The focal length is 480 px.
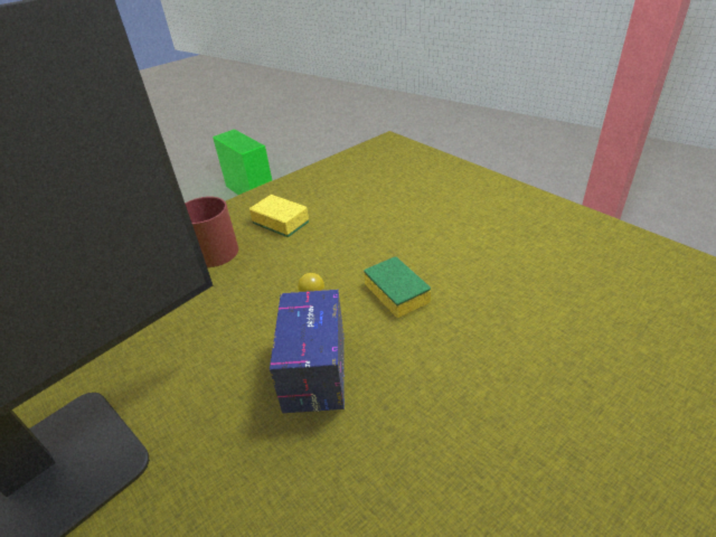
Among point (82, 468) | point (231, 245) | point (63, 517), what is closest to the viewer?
point (63, 517)

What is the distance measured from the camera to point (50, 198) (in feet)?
1.472

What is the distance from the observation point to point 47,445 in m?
0.593

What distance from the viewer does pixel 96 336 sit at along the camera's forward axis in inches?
21.19

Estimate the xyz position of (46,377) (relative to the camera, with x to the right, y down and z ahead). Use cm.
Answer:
(-33.5, 11.7, 51.3)

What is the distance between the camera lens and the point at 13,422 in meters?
0.517

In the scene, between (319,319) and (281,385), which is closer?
(281,385)

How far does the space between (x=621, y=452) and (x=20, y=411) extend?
76.7 cm

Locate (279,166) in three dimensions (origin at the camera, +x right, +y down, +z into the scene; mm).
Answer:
(-467, -606, 2831)

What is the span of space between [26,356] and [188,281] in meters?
0.185

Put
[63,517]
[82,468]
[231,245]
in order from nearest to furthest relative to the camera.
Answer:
[63,517] → [82,468] → [231,245]

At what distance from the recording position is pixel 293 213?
3.041 ft

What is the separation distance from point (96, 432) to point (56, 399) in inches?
4.21

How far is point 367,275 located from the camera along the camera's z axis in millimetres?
777

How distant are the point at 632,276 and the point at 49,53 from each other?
818 millimetres

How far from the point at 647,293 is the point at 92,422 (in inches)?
32.10

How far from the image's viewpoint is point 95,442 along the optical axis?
23.32 inches

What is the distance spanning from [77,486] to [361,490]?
327 millimetres

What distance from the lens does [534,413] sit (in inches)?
23.30

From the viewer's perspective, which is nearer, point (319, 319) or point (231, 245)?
point (319, 319)

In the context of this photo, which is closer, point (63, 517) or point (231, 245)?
point (63, 517)

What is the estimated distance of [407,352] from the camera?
0.681m

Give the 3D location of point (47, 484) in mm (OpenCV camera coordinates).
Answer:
(-359, 250, 553)
